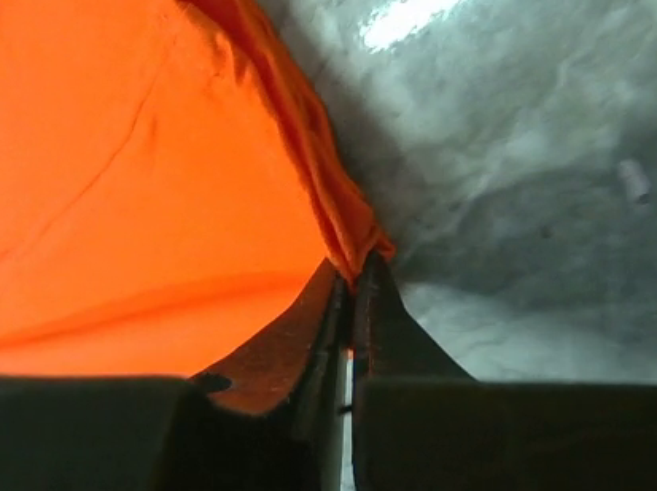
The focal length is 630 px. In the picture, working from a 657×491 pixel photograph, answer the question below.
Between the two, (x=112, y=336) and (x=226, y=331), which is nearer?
(x=226, y=331)

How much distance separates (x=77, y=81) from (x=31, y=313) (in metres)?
0.137

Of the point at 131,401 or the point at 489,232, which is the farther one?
the point at 489,232

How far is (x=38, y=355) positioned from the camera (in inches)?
11.46

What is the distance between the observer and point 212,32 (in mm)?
128

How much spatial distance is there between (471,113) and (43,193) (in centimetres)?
18.0

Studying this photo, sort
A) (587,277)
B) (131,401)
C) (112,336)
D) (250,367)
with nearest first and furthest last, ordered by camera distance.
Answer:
(131,401), (250,367), (587,277), (112,336)

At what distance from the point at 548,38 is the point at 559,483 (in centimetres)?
8.6

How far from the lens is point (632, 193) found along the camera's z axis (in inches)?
4.06

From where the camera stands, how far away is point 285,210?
6.05 inches

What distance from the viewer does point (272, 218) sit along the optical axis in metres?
0.158

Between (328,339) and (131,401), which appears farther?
(328,339)

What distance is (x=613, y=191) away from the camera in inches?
4.14

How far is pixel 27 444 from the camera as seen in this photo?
0.034 meters

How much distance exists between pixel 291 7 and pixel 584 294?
85 millimetres

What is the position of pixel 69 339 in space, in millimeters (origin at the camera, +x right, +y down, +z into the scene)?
(-105, 38, 267)

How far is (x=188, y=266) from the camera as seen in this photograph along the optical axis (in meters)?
0.192

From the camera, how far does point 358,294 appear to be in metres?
0.117

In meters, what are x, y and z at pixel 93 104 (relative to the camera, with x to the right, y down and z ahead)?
(-0.070, -0.042, 0.188)

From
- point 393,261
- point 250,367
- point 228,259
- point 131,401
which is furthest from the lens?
point 228,259

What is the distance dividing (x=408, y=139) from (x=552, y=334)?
0.052 m

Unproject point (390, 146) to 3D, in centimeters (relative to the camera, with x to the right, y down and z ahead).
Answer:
(1.3, -2.1, 13.3)

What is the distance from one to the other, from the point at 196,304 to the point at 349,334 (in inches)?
4.30
